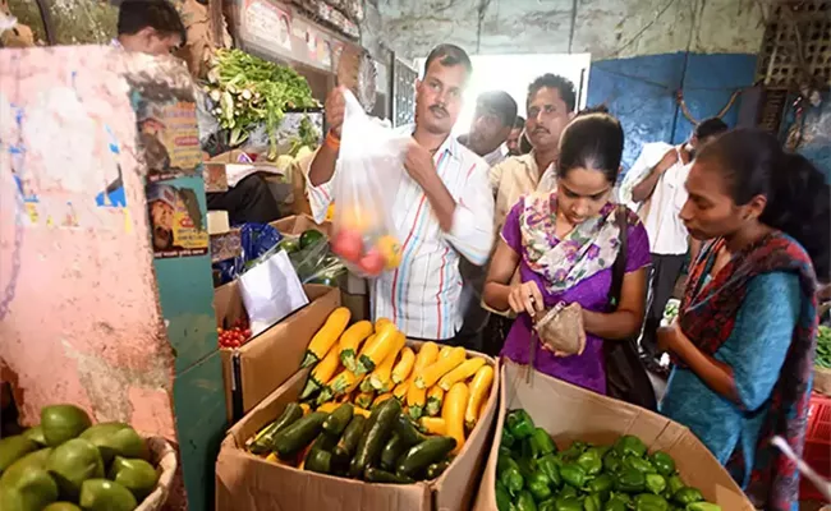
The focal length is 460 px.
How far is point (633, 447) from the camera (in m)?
1.08
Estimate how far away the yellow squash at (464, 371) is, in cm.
123.1
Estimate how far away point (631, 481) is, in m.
1.03
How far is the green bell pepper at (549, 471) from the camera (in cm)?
108.9
